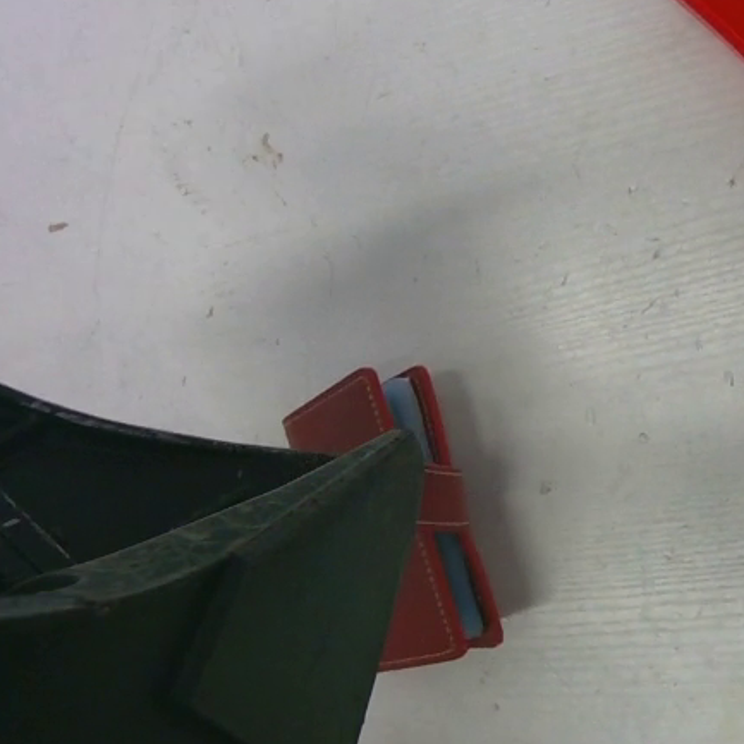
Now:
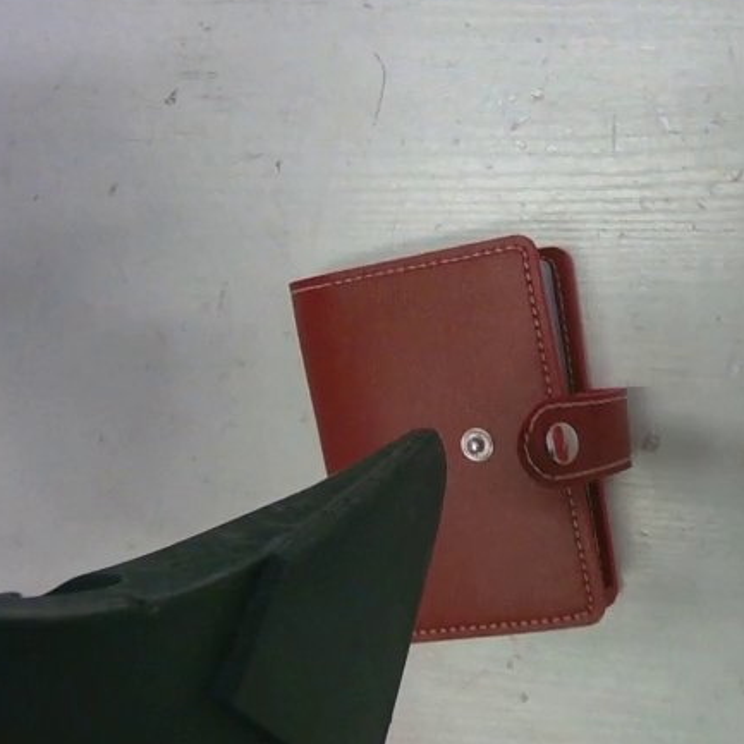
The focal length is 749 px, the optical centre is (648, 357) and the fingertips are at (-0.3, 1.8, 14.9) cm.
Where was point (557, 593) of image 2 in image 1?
[427, 635]
